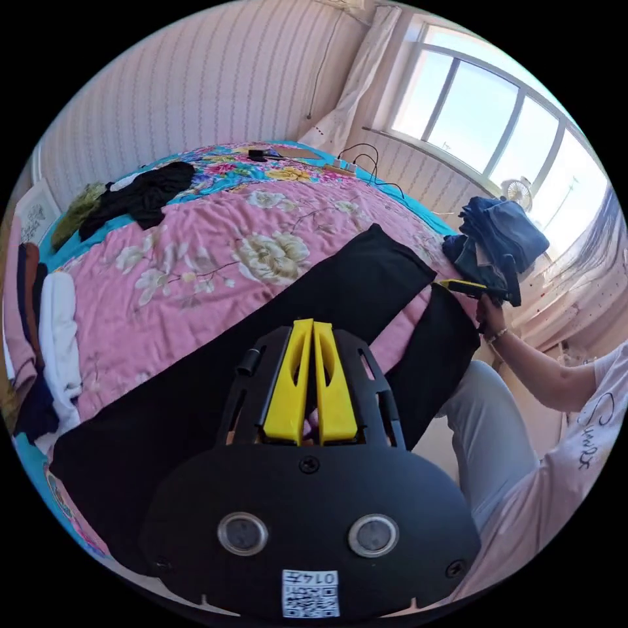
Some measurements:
> How far does the camera sit from the spot at 187,282?
A. 31 inches
B. 13 inches
C. 20 inches
B
> Please compute the straight-line distance between the spot at 398,204 and the spot at 187,282.
A. 8 inches
B. 38 inches
C. 17 inches
B
> For the spot at 442,362 and the spot at 303,169, which is farther from the camera?
A. the spot at 442,362
B. the spot at 303,169
B
> Could you figure out which of the spot at 369,263 and the spot at 398,204 is farther away?
A. the spot at 369,263
B. the spot at 398,204
B
> How much distance lies between the spot at 303,169 and the spot at 369,263, point to point?
A. 31 inches
B. 14 inches
A
